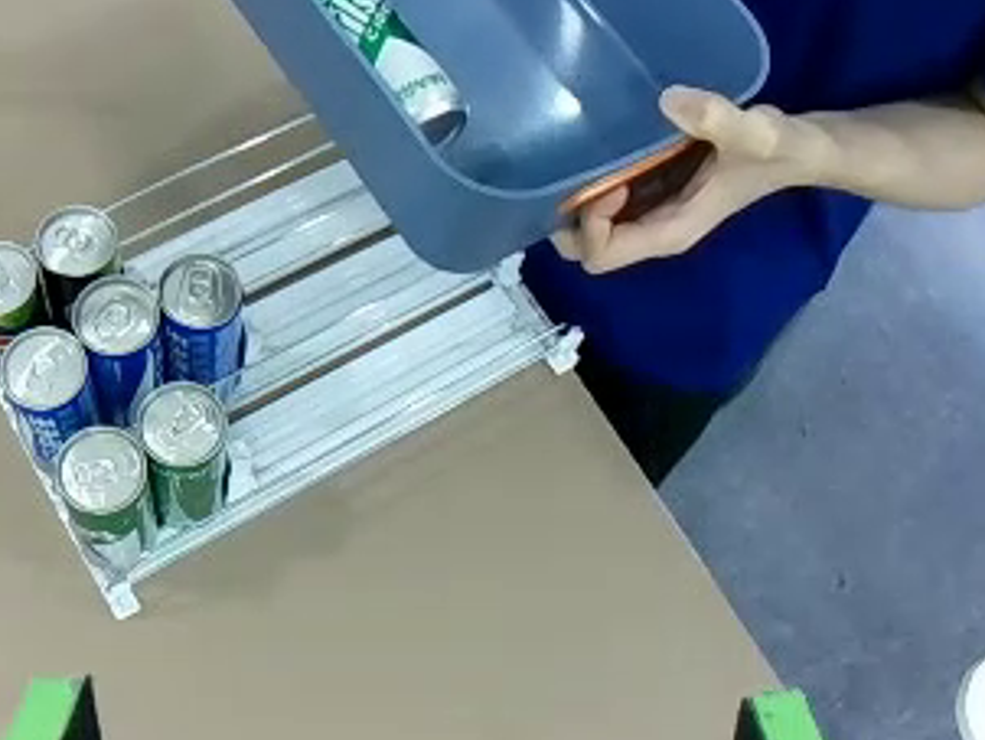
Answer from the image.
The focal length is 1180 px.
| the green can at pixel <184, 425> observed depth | 0.66 m |
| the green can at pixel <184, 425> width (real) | 0.05 m |
